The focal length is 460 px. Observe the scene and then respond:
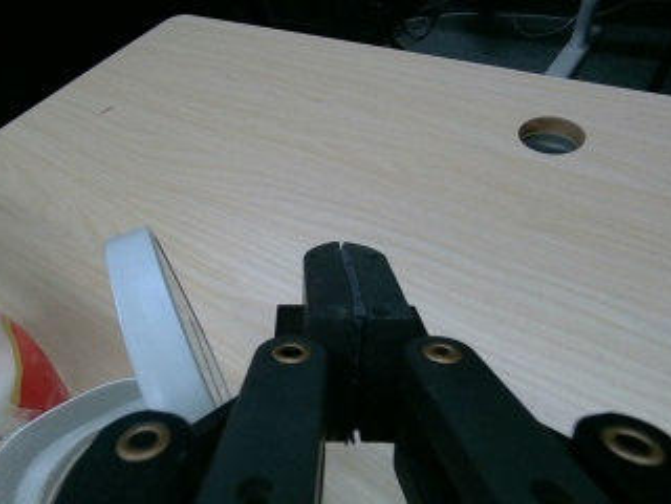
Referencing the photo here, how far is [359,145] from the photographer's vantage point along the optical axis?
400 millimetres

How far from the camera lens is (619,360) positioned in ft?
0.86

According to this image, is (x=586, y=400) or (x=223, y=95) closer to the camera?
(x=586, y=400)

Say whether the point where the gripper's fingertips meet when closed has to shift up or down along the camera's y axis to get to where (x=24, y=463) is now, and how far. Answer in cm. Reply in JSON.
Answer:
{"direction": "down", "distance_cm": 7.1}

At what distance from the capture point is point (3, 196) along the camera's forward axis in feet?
1.37

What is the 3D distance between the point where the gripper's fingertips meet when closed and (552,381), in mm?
197

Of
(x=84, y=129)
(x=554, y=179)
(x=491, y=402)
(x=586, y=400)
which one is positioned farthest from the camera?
(x=84, y=129)

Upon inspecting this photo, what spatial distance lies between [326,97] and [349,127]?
0.06m

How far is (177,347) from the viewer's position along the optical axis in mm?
89

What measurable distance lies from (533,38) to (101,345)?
1723 mm

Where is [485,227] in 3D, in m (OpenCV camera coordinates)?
(0.105, -0.017, 0.329)

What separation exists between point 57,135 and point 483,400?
0.54 m

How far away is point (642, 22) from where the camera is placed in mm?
1539

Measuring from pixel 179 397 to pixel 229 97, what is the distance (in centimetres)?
45.0

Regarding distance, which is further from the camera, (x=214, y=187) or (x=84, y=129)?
(x=84, y=129)

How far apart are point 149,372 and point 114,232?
323 mm

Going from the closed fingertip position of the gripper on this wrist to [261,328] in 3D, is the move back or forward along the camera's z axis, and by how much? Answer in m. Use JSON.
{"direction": "forward", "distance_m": 0.182}

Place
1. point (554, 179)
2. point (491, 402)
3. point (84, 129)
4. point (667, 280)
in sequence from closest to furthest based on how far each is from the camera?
point (491, 402)
point (667, 280)
point (554, 179)
point (84, 129)

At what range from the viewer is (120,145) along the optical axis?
44.5 centimetres

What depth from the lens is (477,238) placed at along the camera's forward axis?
1.065ft

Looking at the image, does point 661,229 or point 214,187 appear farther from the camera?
point 214,187

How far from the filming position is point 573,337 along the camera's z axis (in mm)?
273

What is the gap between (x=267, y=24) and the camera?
149.8 centimetres

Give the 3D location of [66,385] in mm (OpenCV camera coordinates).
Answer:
(-176, 87, 282)

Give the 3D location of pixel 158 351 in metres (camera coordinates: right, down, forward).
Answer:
(-0.036, 0.020, 0.089)

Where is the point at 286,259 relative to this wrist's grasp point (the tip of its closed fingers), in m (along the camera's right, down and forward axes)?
(-0.037, -0.003, 0.218)

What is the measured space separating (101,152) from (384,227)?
0.30 meters
